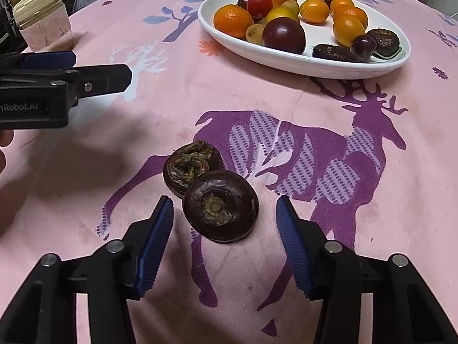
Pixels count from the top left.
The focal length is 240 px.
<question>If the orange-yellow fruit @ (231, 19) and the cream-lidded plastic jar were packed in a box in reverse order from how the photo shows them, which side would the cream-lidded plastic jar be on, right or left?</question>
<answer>right</answer>
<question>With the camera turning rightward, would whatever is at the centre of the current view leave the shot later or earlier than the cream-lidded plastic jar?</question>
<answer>later</answer>
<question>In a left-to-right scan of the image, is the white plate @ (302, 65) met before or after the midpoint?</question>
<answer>after</answer>
